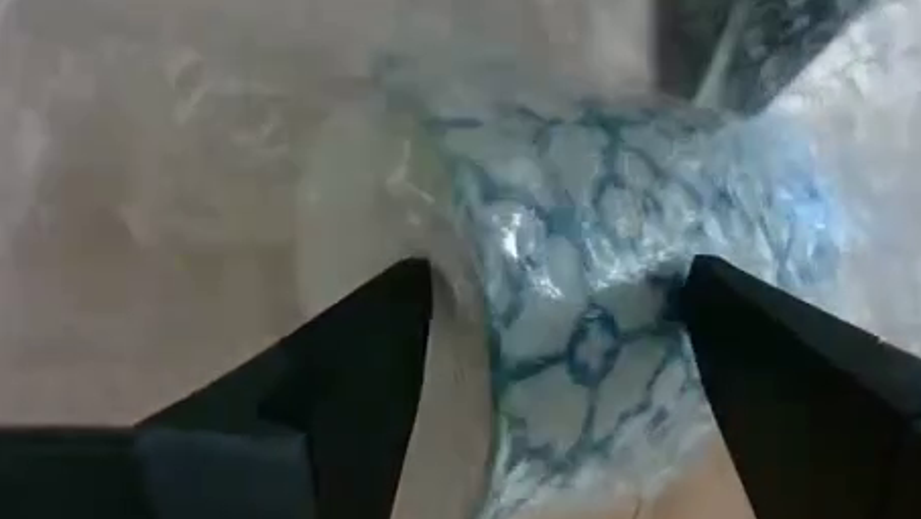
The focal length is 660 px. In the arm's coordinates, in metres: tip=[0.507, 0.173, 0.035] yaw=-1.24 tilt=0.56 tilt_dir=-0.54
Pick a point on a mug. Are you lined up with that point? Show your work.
Mug: pixel (568, 326)
Where the gripper would land: (580, 295)
Error right in the image ≈ -0.010 m
Error up in the image ≈ -0.002 m
Image right, in the arm's axes = (cos(yaw), sin(yaw)) = (cos(-1.24), sin(-1.24)) = (0.325, -0.946)
Image up, in the arm's axes = (-sin(yaw), cos(yaw)) = (0.946, 0.325)
Move = error right × image right + error up × image up = -0.010 × (0.325, -0.946) + (-0.002) × (0.946, 0.325) = (-0.005, 0.009) m
New position = tip + move = (0.507, 0.173) + (-0.005, 0.009) = (0.502, 0.182) m
Length of the move = √((-0.005)² + 0.009²) = 0.010 m
Lined up (within 0.02 m)? 0.010 < 0.02, so yes
